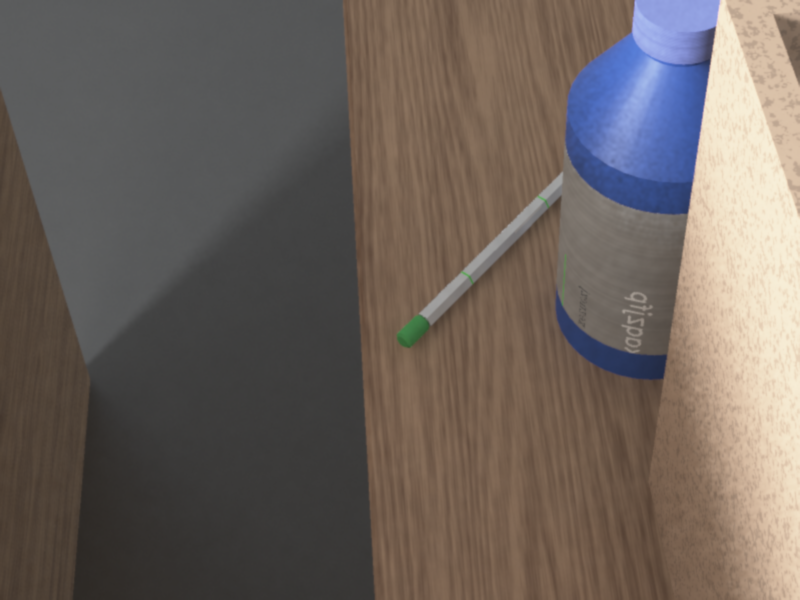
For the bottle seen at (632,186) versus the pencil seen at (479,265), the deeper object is the pencil.
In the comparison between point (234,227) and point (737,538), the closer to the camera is point (737,538).
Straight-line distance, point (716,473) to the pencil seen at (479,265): 19.0 cm.
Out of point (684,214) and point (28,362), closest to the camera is point (684,214).
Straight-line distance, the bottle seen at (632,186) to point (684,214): 2.0 cm.
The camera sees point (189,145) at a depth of 182.2 cm.
